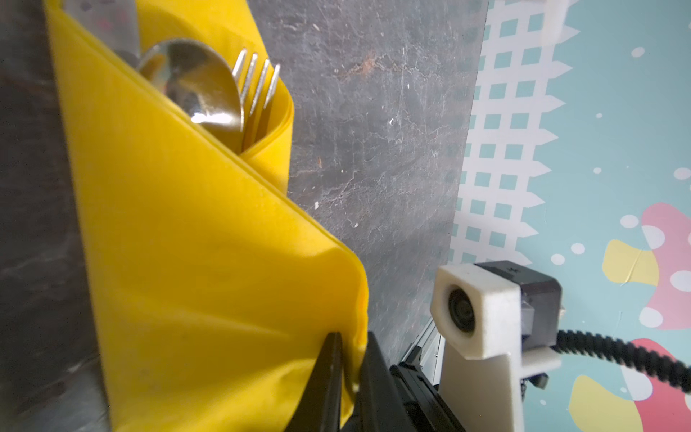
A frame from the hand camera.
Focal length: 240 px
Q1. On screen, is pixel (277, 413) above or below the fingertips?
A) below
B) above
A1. A)

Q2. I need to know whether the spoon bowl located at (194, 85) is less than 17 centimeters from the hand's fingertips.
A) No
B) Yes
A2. B)

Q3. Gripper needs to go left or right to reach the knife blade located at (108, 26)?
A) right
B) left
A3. B)

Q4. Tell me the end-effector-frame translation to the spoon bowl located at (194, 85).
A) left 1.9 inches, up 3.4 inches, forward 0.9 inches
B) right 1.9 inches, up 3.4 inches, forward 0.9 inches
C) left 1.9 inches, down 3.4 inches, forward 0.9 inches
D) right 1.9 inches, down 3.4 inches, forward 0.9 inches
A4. A)

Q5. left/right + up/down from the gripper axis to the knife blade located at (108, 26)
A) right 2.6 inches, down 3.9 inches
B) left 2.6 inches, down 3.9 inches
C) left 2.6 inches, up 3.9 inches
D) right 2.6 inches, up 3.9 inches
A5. C)

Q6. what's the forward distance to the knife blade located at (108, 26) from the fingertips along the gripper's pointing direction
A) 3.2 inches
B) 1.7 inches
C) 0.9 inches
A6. C)

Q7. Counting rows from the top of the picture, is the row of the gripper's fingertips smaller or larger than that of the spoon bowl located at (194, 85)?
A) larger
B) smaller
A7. A)

